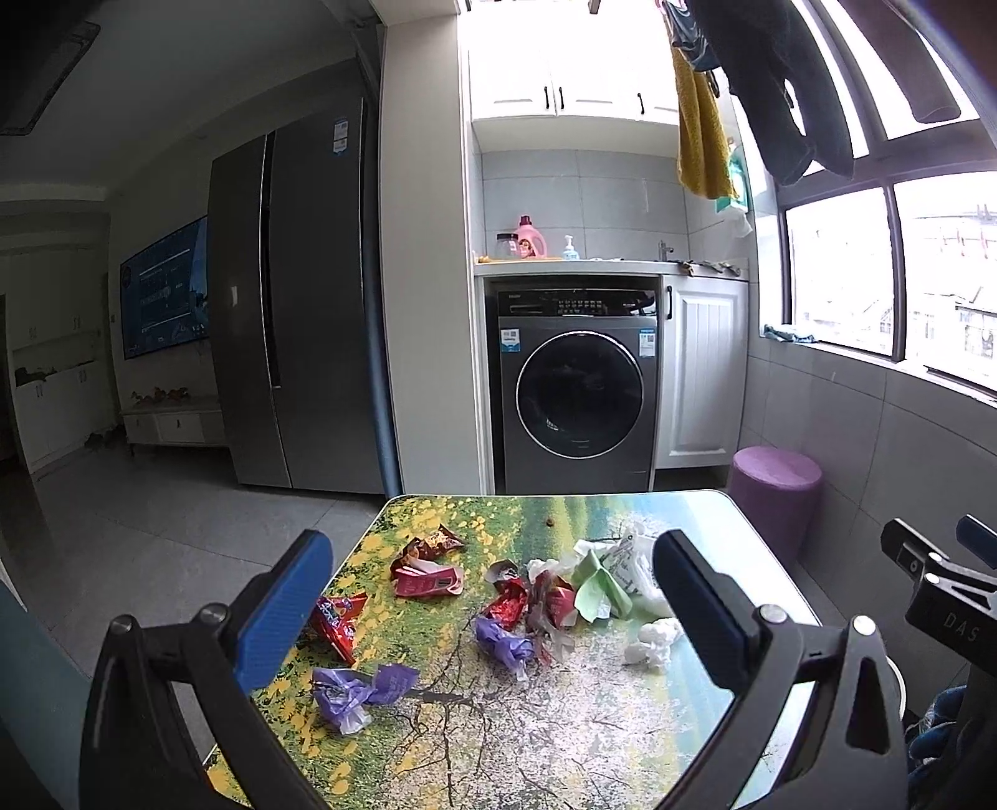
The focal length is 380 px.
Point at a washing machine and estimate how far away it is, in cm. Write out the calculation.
Position in the image: (572, 349)
Edges: (491, 386), (657, 383)
Size in the image = √((657 - 491)² + (386 - 383)²) = 166 px
Actual size ≈ 63.7 cm
Depth = focal length × actual size / size in the image = 380 × 63.7 / 166 = 145.8 cm
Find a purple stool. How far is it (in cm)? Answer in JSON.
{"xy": [773, 485], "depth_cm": 80.4}
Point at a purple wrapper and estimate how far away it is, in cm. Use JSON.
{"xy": [506, 648], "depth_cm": 28.8}
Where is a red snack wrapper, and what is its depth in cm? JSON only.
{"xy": [506, 609], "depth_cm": 36.5}
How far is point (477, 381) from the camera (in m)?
1.36
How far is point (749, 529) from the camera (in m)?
0.46
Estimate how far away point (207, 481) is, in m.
1.74
